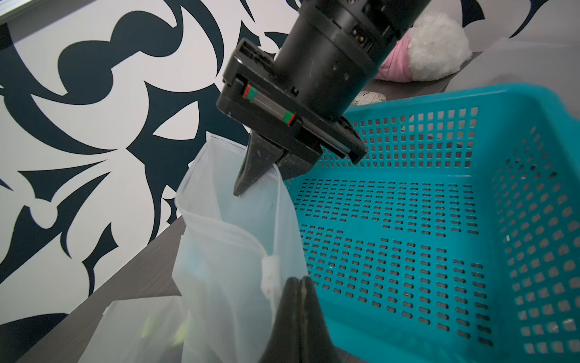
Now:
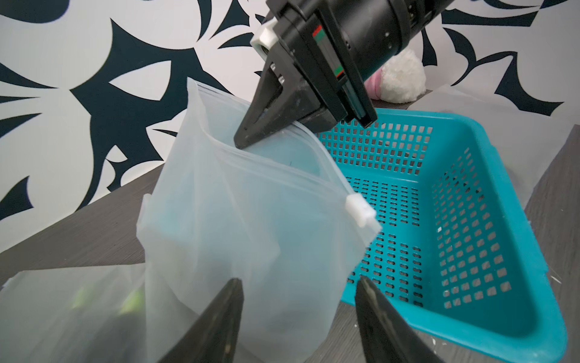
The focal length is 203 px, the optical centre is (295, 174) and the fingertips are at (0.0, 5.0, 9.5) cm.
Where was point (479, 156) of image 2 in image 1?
[550, 133]
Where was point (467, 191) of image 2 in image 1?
[537, 178]
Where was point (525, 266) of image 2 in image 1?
out of view
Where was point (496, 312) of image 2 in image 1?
out of view
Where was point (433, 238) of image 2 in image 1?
[499, 249]
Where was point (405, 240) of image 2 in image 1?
[460, 255]
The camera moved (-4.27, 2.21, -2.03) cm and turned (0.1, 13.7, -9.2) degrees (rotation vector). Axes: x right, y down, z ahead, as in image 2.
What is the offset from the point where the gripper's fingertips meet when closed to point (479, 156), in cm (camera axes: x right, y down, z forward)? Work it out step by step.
In image 1: (550, 133)
Lens distortion: small
With the camera's turn undone = (550, 133) rotated by (-0.1, -13.7, 9.2) degrees = (455, 171)
Parallax in x = 455 - 479 = -24 px
Pixels from centre = 455 - 295 = 160 px
Depth = (focal length × move right - pixels from centre × move ahead) / parallax = (203 × (-4.27) - 160 × (-2.03)) / (-24) = (-866.81 - (-324.8)) / (-24) = -542.01 / (-24) = 22.6 cm
Right of the camera = (x - centre x) × depth / focal length = (479 - 295) × 22.6 / 203 = 20.5 cm
Down from the camera = (y - centre y) × depth / focal length = (156 - 174) × 22.6 / 203 = -2.0 cm
From the fingertips = (right, down, depth) - fingertips = (20.5, -2.0, 22.6) - (0.0, 5.0, 9.5) = (20.5, -7.0, 13.1) cm
Between the fingers? no
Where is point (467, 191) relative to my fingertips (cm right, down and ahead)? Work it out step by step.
In image 1: (537, 178)
Lens distortion: small
With the camera's turn undone = (537, 178) rotated by (-0.1, -13.7, 9.2) degrees = (442, 205)
Parallax in x = 442 - 467 = -25 px
Pixels from centre = 442 - 295 = 147 px
Depth = (focal length × move right - pixels from centre × move ahead) / parallax = (203 × (-4.27) - 147 × (-2.03)) / (-25) = (-866.81 - (-298.41)) / (-25) = -568.4 / (-25) = 22.7 cm
Right of the camera = (x - centre x) × depth / focal length = (467 - 295) × 22.7 / 203 = 19.2 cm
Down from the camera = (y - centre y) × depth / focal length = (191 - 174) × 22.7 / 203 = 1.9 cm
From the fingertips = (right, down, depth) - fingertips = (19.2, 1.9, 22.7) - (0.0, 5.0, 9.5) = (19.2, -3.1, 13.2) cm
Between the fingers? no
